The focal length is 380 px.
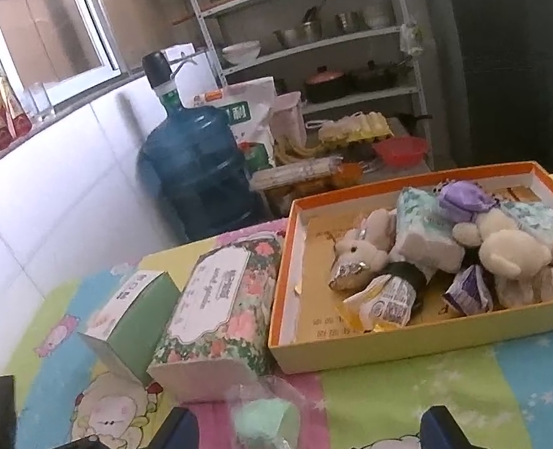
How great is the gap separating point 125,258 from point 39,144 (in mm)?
361

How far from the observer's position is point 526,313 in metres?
0.21

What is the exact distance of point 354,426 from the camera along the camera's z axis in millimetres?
216

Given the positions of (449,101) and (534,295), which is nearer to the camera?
(534,295)

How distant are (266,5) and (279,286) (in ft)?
7.04

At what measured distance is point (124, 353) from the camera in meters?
0.30

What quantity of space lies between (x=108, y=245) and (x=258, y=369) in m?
0.70

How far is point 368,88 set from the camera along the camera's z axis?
1.93m

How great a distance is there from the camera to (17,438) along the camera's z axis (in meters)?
0.31

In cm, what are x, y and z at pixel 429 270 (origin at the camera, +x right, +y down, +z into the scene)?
(12.2, 3.4, 28.2)

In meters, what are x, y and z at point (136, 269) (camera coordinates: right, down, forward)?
(-0.206, 0.058, 0.524)

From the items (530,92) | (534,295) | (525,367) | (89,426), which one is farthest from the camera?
(530,92)

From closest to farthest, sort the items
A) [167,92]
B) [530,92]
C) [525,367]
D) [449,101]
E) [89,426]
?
1. [525,367]
2. [89,426]
3. [167,92]
4. [530,92]
5. [449,101]

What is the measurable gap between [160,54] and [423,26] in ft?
5.30

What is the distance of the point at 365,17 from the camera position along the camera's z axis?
6.208ft

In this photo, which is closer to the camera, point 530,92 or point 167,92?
point 167,92

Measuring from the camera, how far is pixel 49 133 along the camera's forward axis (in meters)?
0.71

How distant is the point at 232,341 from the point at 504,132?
1965mm

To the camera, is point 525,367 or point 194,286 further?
point 194,286

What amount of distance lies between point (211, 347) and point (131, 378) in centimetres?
13.3

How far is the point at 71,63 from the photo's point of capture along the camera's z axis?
1.11 metres

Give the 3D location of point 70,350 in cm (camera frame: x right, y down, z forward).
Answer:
(-27.1, 14.6, 41.4)

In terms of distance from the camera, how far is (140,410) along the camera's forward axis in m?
0.29
